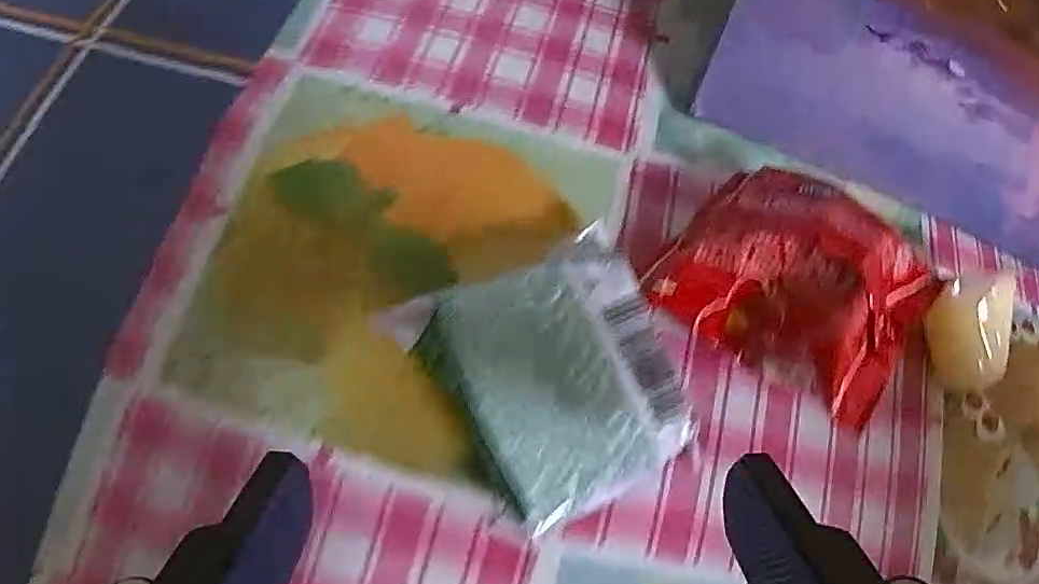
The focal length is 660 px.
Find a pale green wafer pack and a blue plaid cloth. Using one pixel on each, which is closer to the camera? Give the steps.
Pale green wafer pack: at (560, 390), depth ≈ 15.4 cm
Blue plaid cloth: at (11, 153), depth ≈ 19.3 cm
Depths: 15.4 < 19.3
Closer to the camera: pale green wafer pack
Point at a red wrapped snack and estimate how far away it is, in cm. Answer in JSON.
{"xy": [798, 282], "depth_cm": 16.1}
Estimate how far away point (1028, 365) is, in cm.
20.3
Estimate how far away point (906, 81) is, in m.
0.186
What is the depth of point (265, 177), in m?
0.198
